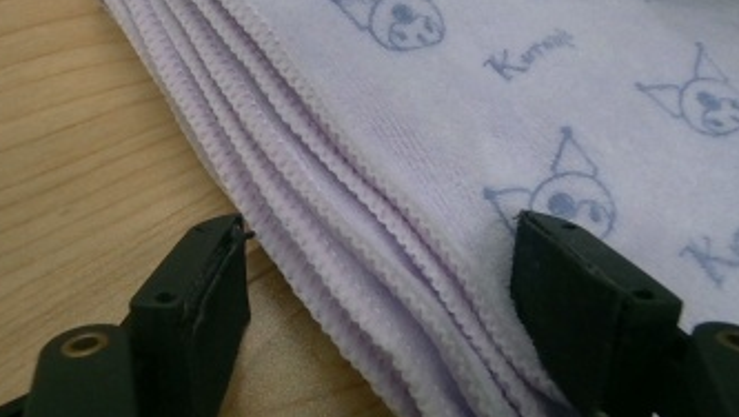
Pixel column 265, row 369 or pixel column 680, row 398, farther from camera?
Pixel column 265, row 369.

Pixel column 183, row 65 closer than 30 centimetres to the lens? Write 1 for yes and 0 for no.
1

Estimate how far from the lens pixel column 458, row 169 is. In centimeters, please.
9.6 centimetres.

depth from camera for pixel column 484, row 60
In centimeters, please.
10.8 centimetres.

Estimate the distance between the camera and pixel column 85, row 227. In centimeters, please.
10.6 centimetres.

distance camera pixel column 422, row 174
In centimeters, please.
9.4 centimetres.

